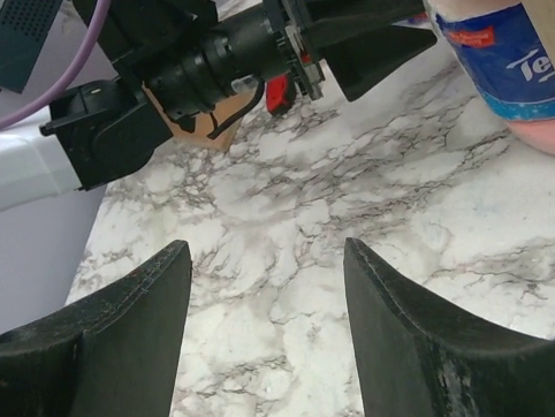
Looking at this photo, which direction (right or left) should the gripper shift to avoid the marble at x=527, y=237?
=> Left.
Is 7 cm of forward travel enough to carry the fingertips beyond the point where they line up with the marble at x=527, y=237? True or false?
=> False.
